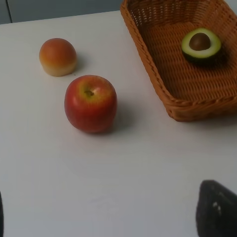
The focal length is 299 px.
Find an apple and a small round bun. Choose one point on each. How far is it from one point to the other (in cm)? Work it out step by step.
Apple: at (90, 103), depth ≈ 42.3 cm
Small round bun: at (58, 56), depth ≈ 52.4 cm
Difference in the image plane ≈ 10.2 cm
Depth difference = 52.4 - 42.3 = 10.1 cm
Distance = sqrt(difference in the image plane^2 + depth difference^2) = sqrt(10.2^2 + 10.1^2) = 14.4 cm
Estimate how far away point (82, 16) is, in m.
0.675
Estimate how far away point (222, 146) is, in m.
0.458
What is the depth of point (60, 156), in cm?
44.7
